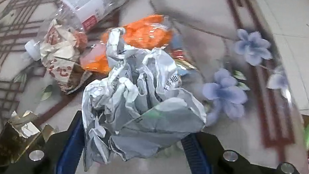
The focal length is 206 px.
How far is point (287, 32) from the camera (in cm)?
118.8
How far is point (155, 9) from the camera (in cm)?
32.3
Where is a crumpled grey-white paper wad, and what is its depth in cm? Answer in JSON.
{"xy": [139, 107], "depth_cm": 8.3}
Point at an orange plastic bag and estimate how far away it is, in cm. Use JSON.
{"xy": [143, 38], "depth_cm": 21.1}
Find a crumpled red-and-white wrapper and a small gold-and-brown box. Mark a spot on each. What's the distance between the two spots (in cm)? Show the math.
Crumpled red-and-white wrapper: at (62, 57), depth ≈ 21.4 cm
Small gold-and-brown box: at (19, 138), depth ≈ 19.4 cm
Difference in the image plane ≈ 10.3 cm
Depth difference = 21.4 - 19.4 = 2.0 cm
Straight-line distance = √(difference in the image plane² + depth difference²) = √(10.3² + 2.0²) = 10.5 cm
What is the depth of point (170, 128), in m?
0.082
